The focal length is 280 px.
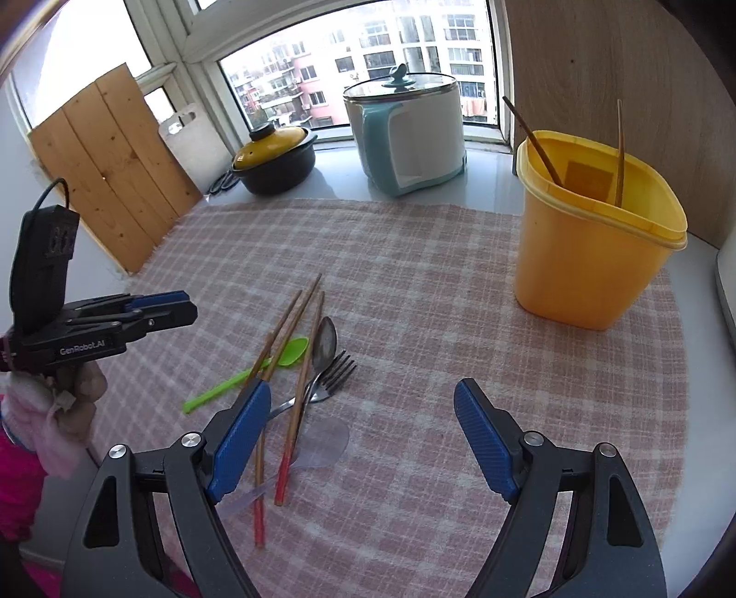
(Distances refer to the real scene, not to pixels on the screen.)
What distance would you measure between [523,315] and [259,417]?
0.241 m

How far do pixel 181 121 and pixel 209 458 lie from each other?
0.752 meters

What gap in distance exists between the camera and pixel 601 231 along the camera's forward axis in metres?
0.123

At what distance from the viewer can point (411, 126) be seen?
0.296 meters

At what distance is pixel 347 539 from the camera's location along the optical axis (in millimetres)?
166

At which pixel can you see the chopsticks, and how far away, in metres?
(284, 332), 0.294 metres

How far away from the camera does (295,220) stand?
407mm

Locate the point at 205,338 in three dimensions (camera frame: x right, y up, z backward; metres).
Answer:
(-0.200, -0.041, -0.319)

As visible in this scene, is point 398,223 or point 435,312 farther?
point 398,223

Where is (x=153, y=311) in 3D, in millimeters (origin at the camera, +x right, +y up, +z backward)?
(-153, -4, -166)

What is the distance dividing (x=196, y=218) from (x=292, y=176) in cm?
25.6

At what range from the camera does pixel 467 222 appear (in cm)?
32.3

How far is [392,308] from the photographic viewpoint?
10.99 inches

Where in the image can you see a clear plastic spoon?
[321, 444]

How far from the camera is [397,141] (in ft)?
1.008

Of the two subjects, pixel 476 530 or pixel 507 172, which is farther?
pixel 507 172

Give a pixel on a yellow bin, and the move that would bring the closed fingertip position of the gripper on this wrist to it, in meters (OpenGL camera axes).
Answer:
(593, 234), offset (0.143, 0.081, 0.000)

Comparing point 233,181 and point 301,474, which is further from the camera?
point 233,181

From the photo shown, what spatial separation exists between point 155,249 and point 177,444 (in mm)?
638

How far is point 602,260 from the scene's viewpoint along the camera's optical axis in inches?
5.51
